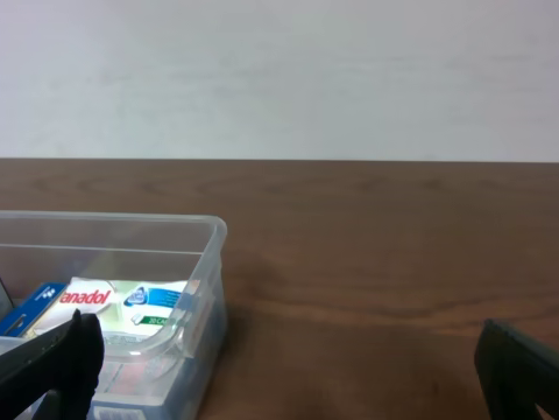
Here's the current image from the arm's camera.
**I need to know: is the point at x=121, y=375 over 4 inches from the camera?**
yep

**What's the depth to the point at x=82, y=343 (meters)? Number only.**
0.088

